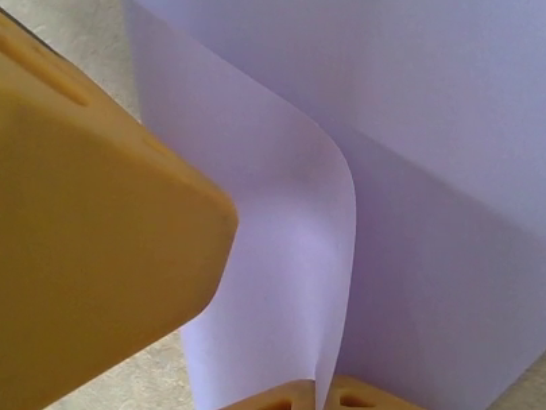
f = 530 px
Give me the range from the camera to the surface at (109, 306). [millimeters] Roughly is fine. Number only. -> 53
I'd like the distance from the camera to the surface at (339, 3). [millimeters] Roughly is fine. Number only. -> 87
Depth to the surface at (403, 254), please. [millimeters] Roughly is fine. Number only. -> 84
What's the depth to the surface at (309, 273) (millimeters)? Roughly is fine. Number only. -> 94
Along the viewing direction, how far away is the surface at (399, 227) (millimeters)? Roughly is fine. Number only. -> 84
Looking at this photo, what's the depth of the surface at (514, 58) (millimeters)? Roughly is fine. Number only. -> 72
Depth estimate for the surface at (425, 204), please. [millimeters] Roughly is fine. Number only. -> 81
